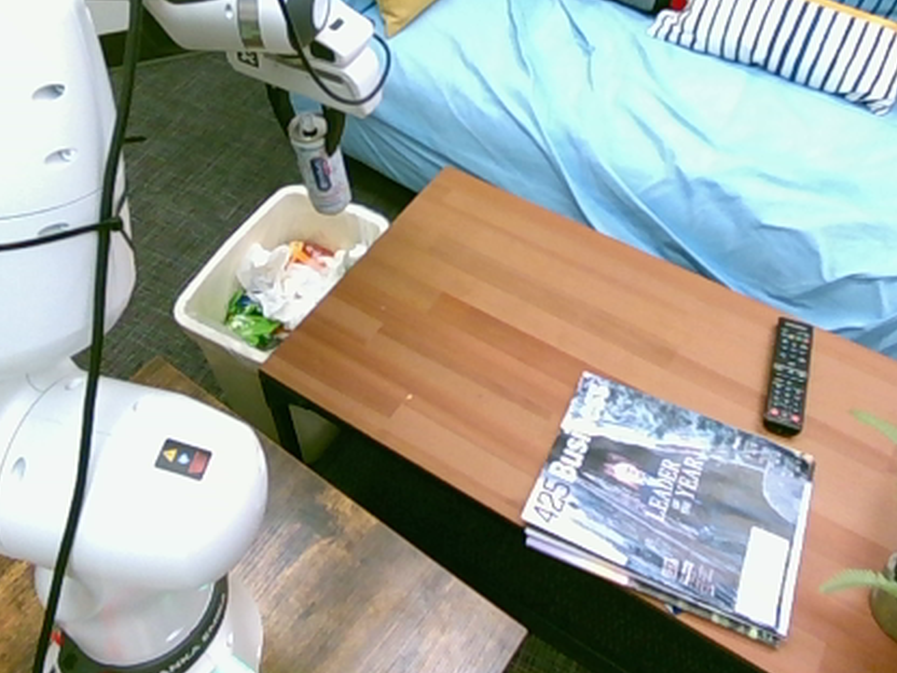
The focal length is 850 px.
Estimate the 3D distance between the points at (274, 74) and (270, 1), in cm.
22.5
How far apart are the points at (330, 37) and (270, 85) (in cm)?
15.4
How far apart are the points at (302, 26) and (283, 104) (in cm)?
25.9
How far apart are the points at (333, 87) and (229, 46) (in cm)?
17.2
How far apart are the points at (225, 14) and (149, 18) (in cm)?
6.8
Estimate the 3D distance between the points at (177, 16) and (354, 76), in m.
0.210
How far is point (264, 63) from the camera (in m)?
1.002
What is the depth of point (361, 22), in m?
0.935
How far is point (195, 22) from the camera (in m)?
0.796
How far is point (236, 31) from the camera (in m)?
0.801
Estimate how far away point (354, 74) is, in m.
0.930
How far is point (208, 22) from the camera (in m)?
0.796
